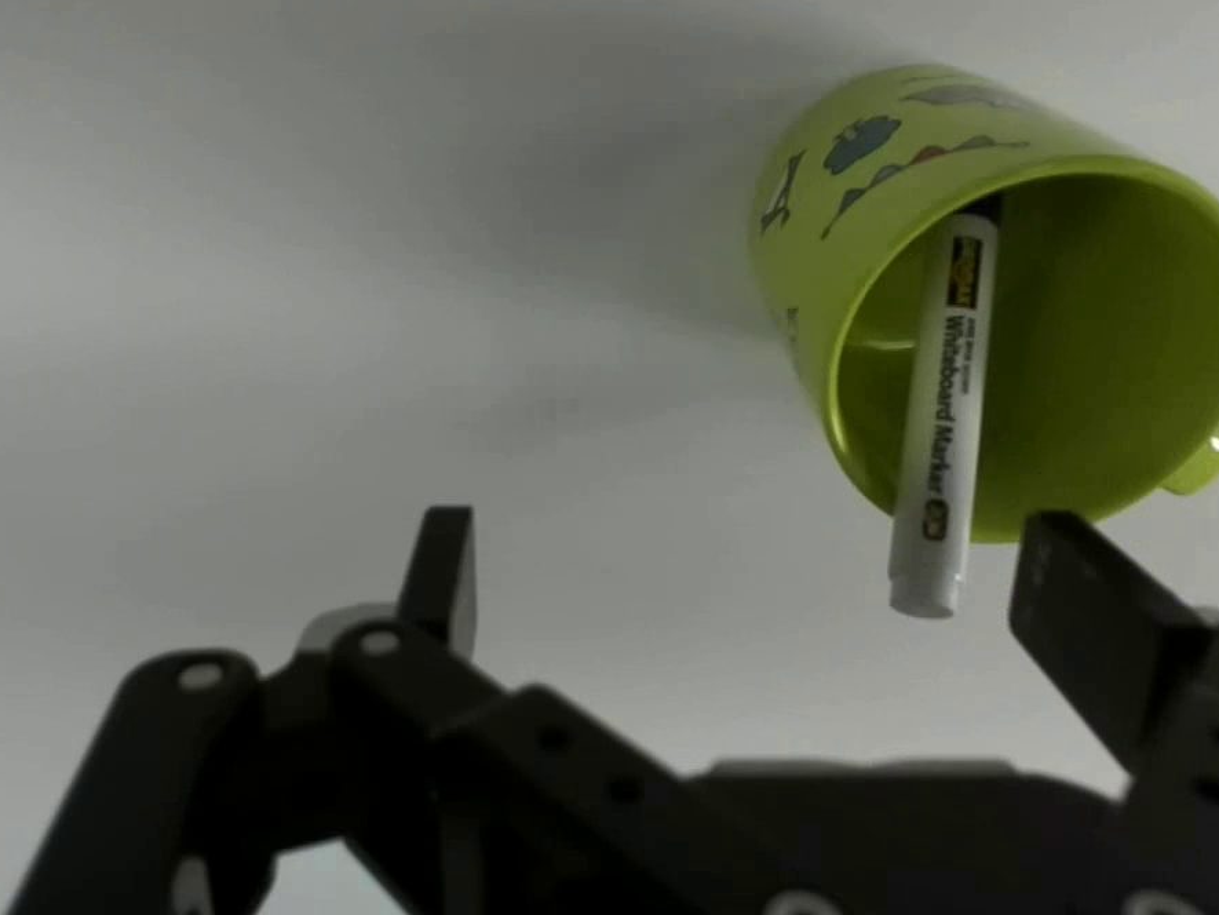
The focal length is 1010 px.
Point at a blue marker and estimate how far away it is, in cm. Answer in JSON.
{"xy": [946, 407], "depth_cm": 21.2}
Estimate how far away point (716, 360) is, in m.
0.302
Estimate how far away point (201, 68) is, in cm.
25.9
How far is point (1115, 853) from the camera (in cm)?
7.6
